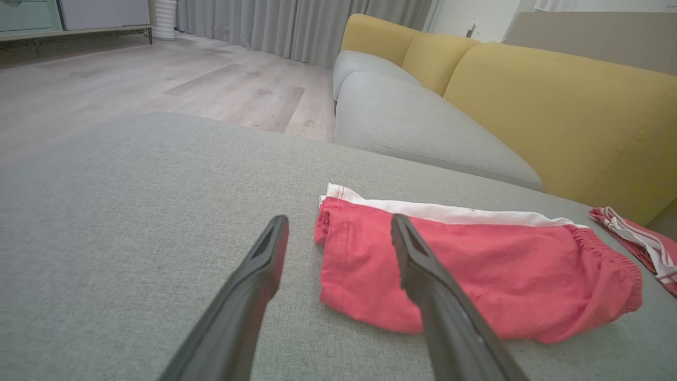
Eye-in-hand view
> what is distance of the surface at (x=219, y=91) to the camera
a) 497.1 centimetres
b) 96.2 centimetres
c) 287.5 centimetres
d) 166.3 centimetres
d)
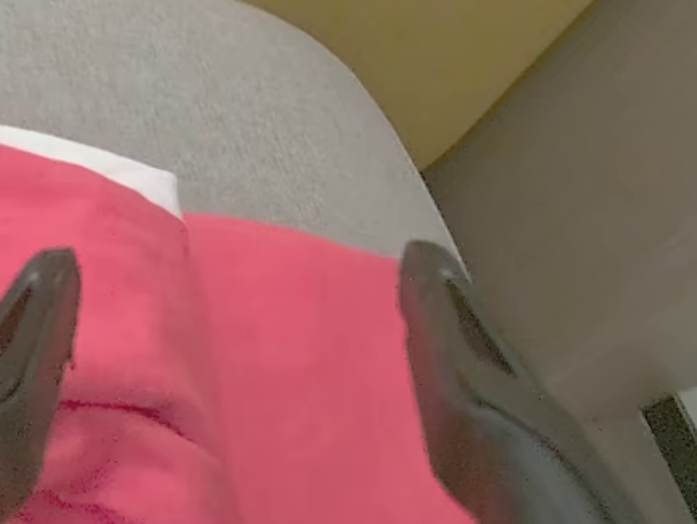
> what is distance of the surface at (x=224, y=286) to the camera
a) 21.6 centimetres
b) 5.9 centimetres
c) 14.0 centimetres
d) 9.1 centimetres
a)
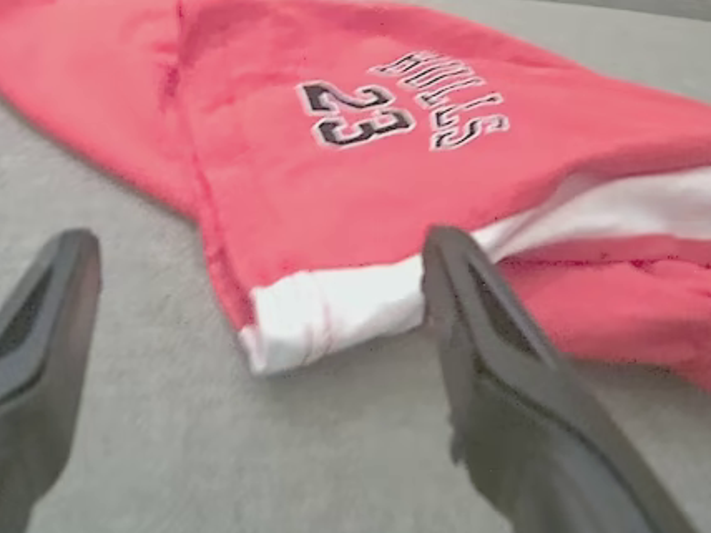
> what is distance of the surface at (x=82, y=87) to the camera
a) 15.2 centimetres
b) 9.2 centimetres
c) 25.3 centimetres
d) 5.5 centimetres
c)
